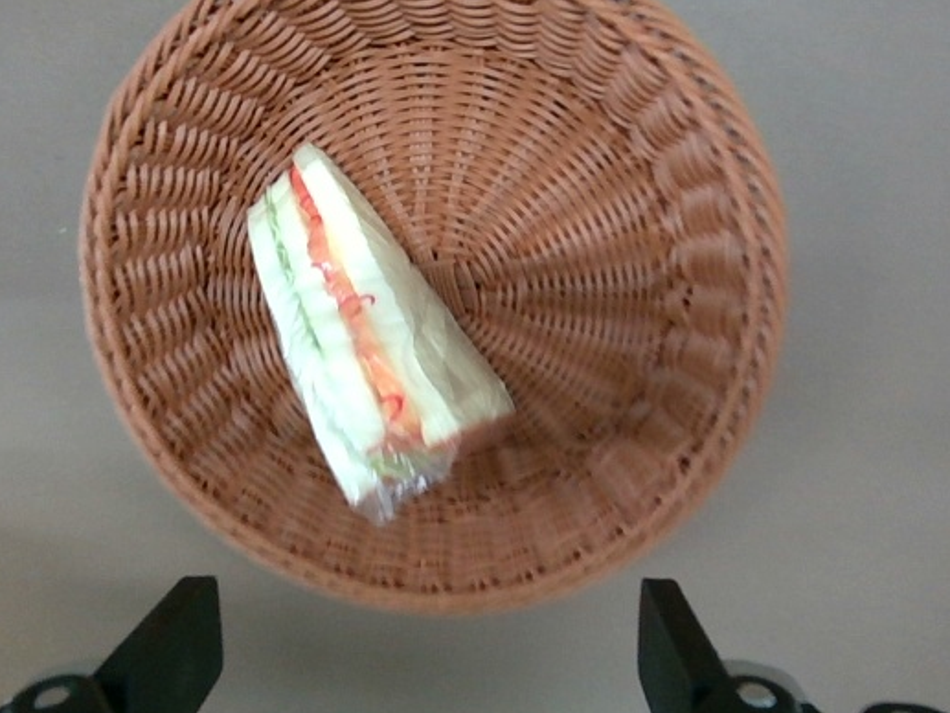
(1) how wide is the basket near 631,186, more than 0.6 metres? True or false?
Solution: false
(2) Which has more distance from the camera: the basket near 631,186 or the sandwich near 370,344?
Solution: basket
(3) How far off is the basket near 631,186 from the sandwich near 370,344? In meters, please. Number only.
Solution: 0.144
